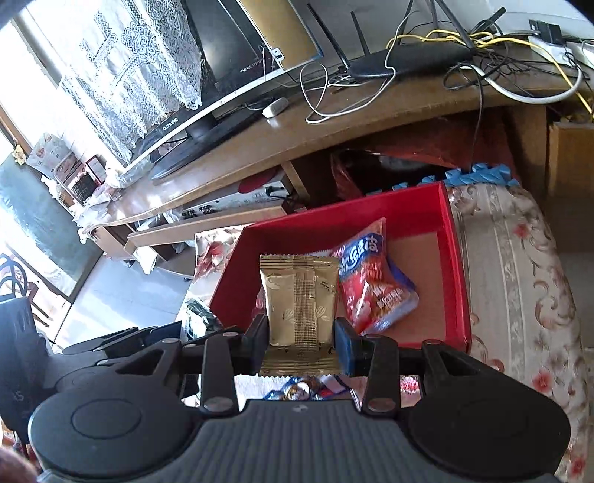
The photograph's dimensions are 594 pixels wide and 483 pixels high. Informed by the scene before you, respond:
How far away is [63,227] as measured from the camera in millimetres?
1892

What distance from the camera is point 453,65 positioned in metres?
0.300

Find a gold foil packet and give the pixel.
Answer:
[299,297]

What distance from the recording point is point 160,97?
1.875 feet

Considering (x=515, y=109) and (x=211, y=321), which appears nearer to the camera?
(x=211, y=321)

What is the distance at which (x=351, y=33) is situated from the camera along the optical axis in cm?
50.2

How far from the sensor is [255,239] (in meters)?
0.410

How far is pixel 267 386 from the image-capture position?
29.6cm

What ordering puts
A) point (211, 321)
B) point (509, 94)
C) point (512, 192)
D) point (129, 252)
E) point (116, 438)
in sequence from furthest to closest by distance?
point (129, 252) > point (512, 192) > point (509, 94) > point (211, 321) > point (116, 438)

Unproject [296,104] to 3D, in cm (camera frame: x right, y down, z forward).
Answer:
(-0.8, -32.3, 51.8)

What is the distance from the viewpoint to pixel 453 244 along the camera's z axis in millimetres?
225

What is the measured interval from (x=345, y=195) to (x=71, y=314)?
104.18 inches

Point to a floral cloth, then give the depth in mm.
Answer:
[520,279], 221 mm

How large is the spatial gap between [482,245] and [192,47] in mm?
654

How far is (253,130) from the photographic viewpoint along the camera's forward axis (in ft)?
1.739

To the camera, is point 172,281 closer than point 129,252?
No

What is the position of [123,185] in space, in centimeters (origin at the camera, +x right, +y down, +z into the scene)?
(-72.6, -29.8, 94.6)

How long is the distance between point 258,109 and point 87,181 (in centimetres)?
125.9

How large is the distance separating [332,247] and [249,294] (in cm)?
13.3
